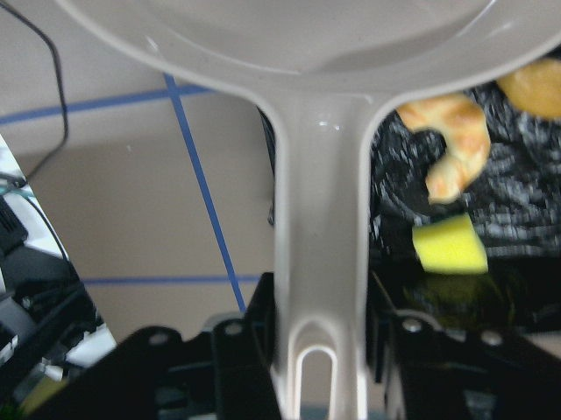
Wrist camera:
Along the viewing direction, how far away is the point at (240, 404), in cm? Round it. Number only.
8
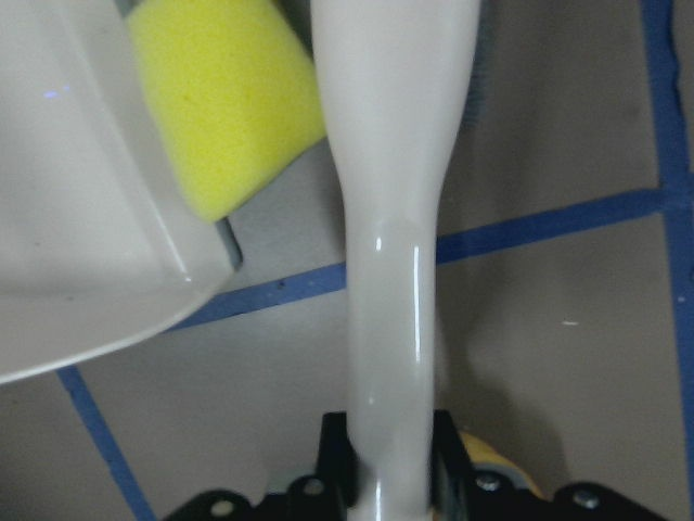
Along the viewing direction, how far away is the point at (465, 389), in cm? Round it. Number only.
19
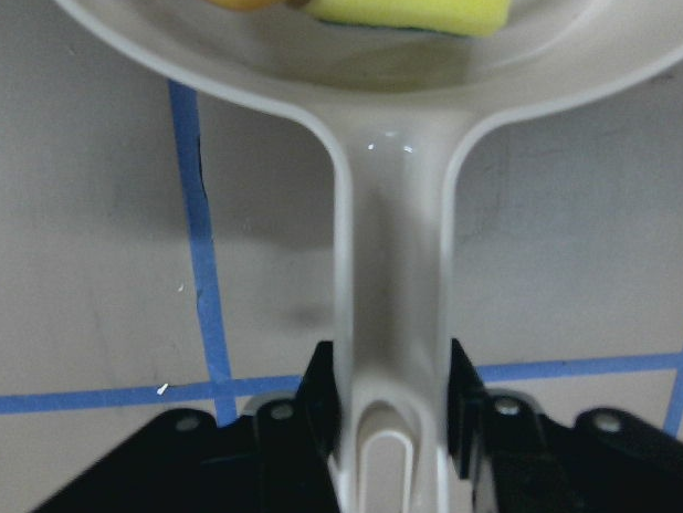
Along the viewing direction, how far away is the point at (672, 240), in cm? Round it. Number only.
24
